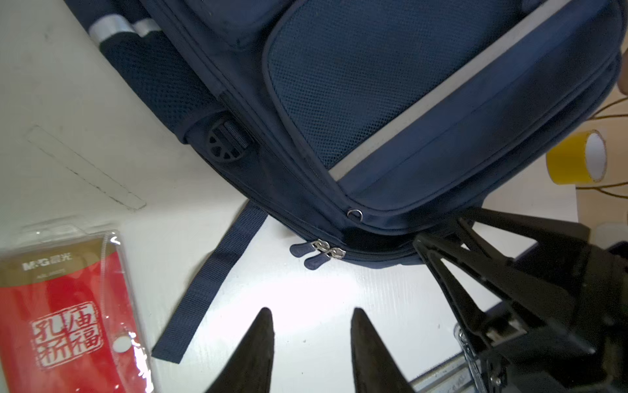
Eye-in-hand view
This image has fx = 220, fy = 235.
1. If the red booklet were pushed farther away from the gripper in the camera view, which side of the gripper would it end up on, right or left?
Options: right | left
left
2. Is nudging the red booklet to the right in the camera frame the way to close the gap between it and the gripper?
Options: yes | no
yes
